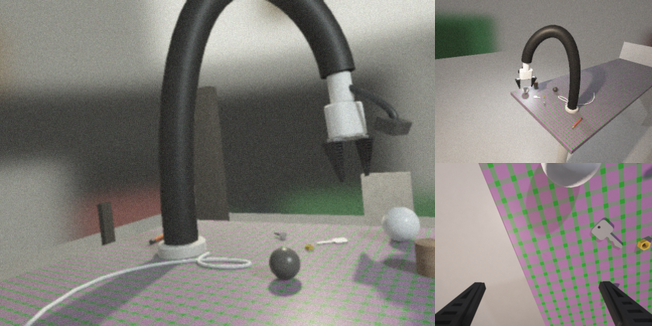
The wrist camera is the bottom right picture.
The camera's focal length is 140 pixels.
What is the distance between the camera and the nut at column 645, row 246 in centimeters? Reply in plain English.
Roughly 20.1 cm from the viewpoint.
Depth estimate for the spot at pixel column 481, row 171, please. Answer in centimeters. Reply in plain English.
Close to 99.8 cm.
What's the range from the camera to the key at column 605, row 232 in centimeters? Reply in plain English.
Looks like 19.1 cm.
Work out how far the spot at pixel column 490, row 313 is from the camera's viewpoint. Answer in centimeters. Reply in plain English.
Roughly 159.8 cm.
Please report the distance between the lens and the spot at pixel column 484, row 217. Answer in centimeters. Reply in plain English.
113.6 cm.
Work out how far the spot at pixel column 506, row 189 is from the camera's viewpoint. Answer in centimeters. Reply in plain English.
It's roughly 17.0 cm from the lens.
